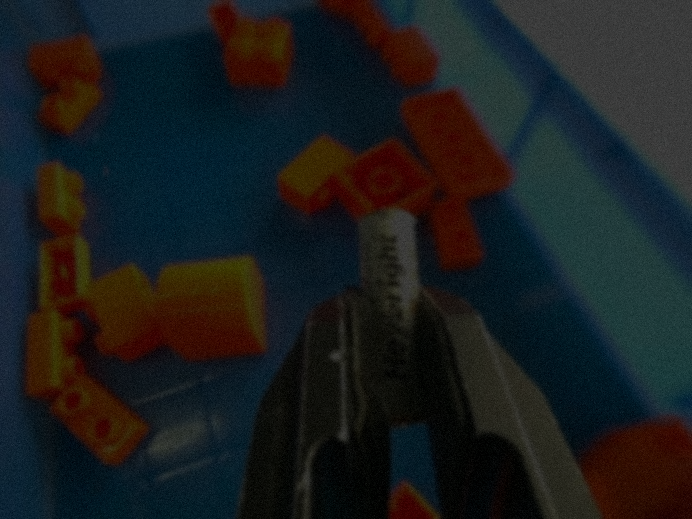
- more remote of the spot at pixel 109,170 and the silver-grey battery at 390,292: The spot at pixel 109,170.
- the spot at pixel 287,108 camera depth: 22 centimeters.
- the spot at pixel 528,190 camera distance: 18 centimeters.
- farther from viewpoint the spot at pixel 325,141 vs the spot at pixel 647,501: The spot at pixel 325,141.
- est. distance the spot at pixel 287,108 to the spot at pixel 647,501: 22 centimeters.
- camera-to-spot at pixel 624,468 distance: 13 centimeters.
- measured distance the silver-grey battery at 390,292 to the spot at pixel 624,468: 10 centimeters.
